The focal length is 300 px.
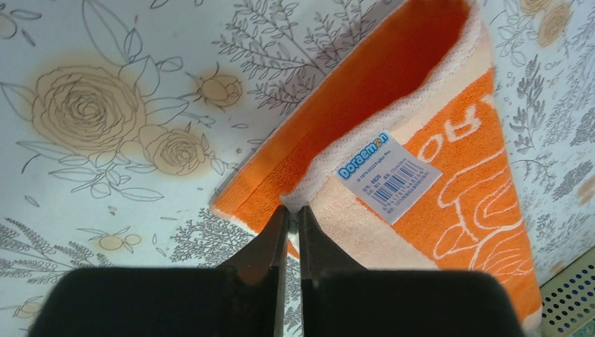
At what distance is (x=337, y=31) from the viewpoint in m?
0.152

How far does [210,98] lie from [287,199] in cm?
6.1

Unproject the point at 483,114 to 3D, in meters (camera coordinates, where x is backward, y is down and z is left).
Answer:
(-0.220, -0.042, -0.135)

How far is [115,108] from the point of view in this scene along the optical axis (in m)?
0.132

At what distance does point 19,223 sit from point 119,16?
0.110 m

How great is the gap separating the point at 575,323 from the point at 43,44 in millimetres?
851

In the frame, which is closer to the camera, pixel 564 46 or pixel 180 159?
pixel 180 159

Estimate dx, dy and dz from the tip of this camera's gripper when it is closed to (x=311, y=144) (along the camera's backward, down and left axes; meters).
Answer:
(-0.027, -0.035, -0.010)

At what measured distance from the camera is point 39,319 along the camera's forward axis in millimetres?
31

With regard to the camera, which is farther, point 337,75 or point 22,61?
point 337,75

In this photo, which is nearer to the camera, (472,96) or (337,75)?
(337,75)

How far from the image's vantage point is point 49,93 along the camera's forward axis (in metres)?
0.120

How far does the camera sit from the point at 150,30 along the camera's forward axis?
0.398 ft

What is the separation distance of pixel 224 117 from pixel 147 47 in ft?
0.150

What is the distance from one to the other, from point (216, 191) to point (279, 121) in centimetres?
5.5

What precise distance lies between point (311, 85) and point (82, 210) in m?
0.134

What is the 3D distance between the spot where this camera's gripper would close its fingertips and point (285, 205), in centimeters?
1.0

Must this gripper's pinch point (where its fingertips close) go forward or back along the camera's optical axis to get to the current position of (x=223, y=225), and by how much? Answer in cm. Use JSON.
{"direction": "forward", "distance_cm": 4.4}

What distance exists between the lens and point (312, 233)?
0.104 m

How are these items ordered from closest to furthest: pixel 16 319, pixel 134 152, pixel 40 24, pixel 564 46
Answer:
pixel 40 24, pixel 134 152, pixel 16 319, pixel 564 46

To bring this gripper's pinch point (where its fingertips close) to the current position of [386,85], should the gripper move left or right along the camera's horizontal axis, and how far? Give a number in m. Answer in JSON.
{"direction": "right", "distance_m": 0.053}

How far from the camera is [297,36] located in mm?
146

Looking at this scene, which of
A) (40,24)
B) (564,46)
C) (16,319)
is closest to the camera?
(40,24)

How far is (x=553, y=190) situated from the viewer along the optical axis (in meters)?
0.373

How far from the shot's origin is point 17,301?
6.50 inches

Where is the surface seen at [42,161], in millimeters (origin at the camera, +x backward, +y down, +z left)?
(-132, -4, 113)

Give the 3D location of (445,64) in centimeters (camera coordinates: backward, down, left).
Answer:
(-17.2, -6.1, -8.4)
